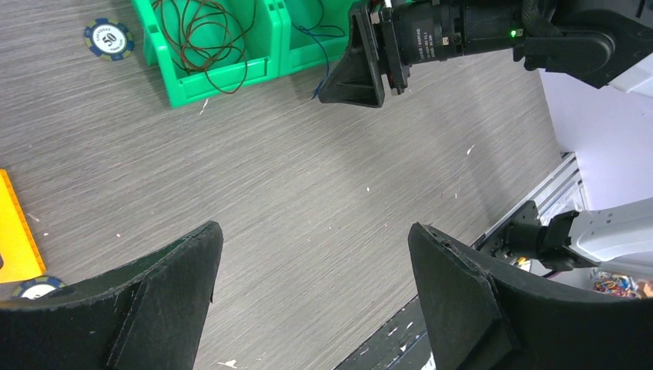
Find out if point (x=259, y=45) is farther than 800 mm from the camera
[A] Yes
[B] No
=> [B] No
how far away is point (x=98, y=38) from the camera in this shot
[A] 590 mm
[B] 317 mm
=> [B] 317 mm
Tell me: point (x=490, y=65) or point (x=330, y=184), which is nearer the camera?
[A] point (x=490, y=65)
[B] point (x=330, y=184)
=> [B] point (x=330, y=184)
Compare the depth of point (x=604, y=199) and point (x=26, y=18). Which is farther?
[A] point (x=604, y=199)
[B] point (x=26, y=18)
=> [A] point (x=604, y=199)
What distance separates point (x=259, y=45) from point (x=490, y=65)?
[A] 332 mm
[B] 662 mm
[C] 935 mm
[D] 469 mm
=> [D] 469 mm
